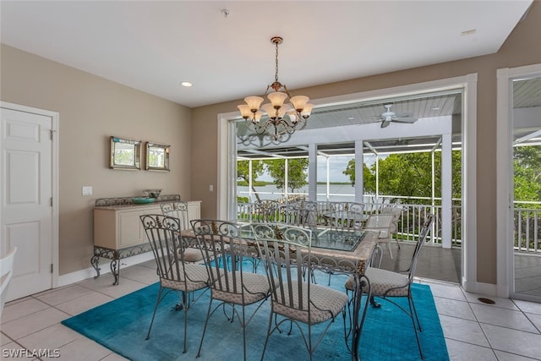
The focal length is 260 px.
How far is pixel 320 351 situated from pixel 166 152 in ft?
13.1

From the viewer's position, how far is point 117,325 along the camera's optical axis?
2439mm

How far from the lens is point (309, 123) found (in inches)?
243

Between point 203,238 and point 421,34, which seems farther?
point 421,34

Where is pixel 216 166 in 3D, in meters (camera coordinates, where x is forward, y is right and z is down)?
(5.02, -1.02, -0.27)

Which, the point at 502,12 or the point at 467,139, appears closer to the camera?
the point at 502,12

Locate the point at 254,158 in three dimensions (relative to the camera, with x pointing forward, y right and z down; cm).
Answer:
(822, -51, -69)

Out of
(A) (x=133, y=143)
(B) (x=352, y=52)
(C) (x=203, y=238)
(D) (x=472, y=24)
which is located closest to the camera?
(C) (x=203, y=238)

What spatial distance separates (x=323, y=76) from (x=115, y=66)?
280 centimetres

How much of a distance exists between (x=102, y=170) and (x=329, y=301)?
11.9 ft

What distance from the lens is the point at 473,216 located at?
317 cm

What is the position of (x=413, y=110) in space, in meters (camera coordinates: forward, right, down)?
(5.02, 2.73, -1.34)

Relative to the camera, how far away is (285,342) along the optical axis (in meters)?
2.19

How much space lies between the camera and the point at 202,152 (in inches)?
205

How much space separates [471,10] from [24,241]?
516cm

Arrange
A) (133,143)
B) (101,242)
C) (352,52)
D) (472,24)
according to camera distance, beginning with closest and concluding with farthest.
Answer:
(472,24)
(352,52)
(101,242)
(133,143)

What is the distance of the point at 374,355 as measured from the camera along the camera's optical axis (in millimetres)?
2035

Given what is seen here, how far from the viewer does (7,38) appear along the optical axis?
9.16 feet

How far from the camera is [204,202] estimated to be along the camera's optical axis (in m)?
5.12

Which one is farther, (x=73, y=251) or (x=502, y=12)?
(x=73, y=251)

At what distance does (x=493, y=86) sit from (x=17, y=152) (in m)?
5.56

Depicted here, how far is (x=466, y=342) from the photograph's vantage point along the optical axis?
2.20m

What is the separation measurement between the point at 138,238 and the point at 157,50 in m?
2.49
